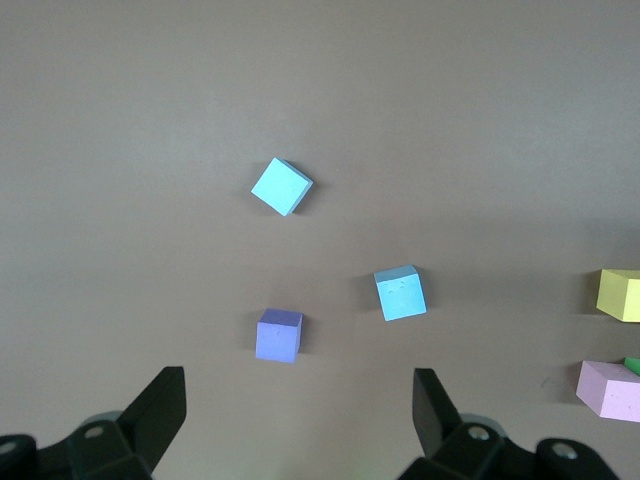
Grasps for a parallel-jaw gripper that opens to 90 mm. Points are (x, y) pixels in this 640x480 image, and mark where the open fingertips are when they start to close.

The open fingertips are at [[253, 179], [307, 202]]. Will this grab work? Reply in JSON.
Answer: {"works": true}

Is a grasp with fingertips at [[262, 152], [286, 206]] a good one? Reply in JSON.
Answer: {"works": false, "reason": "finger_hits_object"}

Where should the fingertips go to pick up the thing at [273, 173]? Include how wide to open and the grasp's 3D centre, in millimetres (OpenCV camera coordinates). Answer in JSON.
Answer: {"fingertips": [[262, 170], [306, 202]], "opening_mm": 81, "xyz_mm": [-57, -85, 572]}

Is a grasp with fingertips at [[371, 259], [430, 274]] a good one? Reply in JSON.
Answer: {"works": false, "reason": "slips"}

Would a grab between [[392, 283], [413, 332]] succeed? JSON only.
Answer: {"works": false, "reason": "finger_hits_object"}

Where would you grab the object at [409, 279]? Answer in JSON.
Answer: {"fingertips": [[372, 297], [425, 285]]}

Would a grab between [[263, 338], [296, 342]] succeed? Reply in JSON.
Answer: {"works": false, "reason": "finger_hits_object"}

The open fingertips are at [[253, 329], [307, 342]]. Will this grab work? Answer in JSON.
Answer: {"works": true}

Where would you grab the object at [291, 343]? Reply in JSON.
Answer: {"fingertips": [[255, 331], [305, 337]]}

